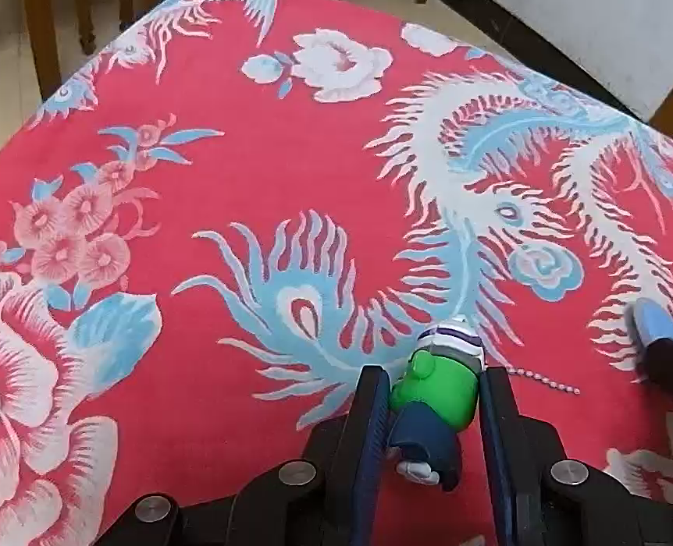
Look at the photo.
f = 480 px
[INFO] nearer the camera, the spot at (222, 31) or the spot at (193, 384): the spot at (193, 384)
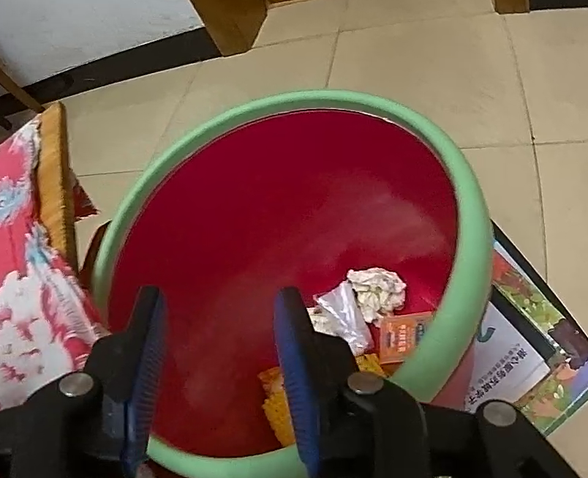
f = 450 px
[INFO] nearer the camera, the spot at (106, 383) or the spot at (587, 164): the spot at (106, 383)
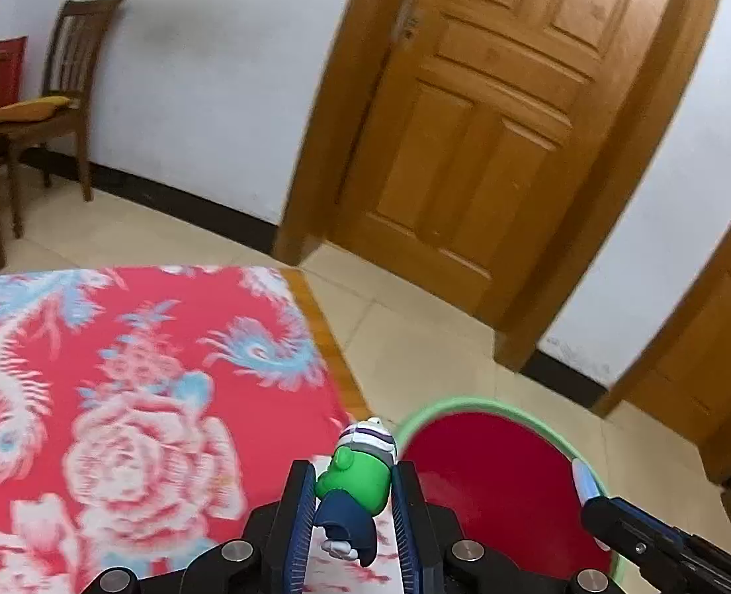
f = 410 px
[INFO] nearer the camera, the spot at (620, 142) or the spot at (550, 130): the spot at (620, 142)
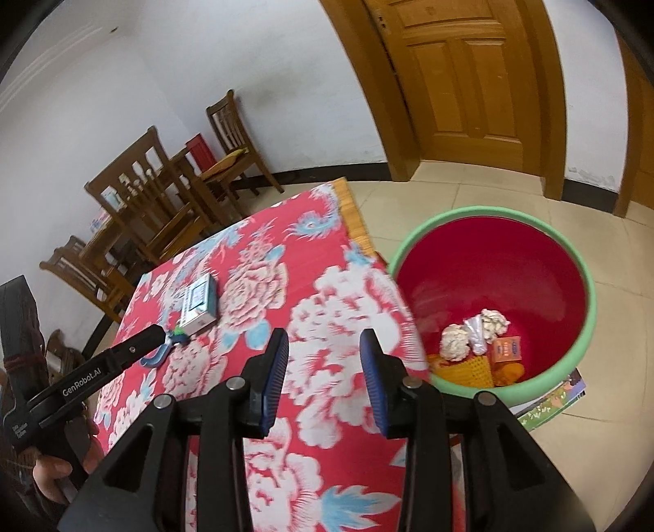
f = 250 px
[INFO] nearer the camera, the spot at (349, 161) or the spot at (218, 262): the spot at (218, 262)
